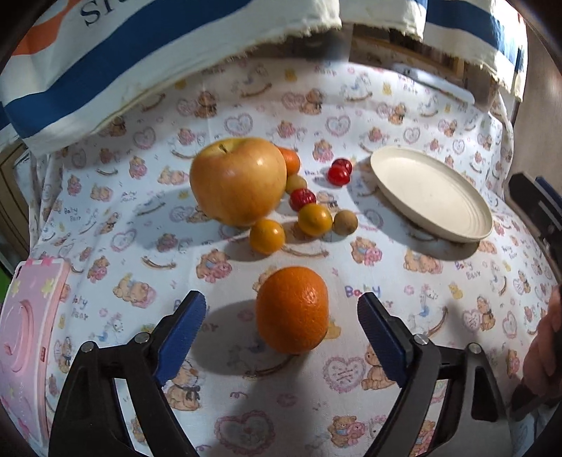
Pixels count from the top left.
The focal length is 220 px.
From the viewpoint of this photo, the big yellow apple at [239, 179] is 5.8in away.
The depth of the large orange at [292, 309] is 3.8in.
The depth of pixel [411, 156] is 11.0in.
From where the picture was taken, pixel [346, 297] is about 5.9in away.
